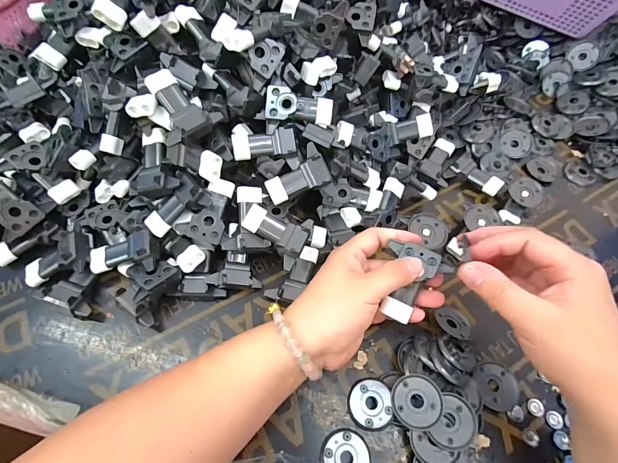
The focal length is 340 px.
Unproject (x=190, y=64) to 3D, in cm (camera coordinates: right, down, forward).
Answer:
(-11.6, -16.4, 32.6)

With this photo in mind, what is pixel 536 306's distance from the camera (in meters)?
0.229

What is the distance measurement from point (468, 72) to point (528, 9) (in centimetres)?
22.4

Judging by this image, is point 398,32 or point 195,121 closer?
point 195,121

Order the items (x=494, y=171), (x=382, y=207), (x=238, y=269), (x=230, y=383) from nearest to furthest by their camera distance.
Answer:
(x=230, y=383), (x=238, y=269), (x=382, y=207), (x=494, y=171)

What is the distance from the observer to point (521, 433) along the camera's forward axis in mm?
311

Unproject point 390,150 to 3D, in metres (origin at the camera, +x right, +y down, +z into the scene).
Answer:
(0.103, -0.104, 0.431)

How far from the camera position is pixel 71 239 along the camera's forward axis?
0.325 m

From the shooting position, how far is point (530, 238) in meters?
0.246

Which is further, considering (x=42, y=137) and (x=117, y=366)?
(x=42, y=137)

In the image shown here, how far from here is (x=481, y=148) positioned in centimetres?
46.2

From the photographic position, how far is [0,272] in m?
0.340

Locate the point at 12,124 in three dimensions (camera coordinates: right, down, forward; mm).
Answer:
(-327, -119, 366)

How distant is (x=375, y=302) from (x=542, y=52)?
557mm

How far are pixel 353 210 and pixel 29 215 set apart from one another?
0.333m

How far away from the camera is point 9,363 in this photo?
0.304 meters

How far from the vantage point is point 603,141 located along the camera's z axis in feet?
1.575

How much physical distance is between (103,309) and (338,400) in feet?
0.804

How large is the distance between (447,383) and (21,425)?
1.221 feet

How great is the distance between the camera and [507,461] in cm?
30.3

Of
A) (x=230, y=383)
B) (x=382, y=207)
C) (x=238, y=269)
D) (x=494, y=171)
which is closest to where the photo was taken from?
(x=230, y=383)

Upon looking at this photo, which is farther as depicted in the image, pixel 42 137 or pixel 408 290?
pixel 42 137

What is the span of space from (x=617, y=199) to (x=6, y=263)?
719 mm
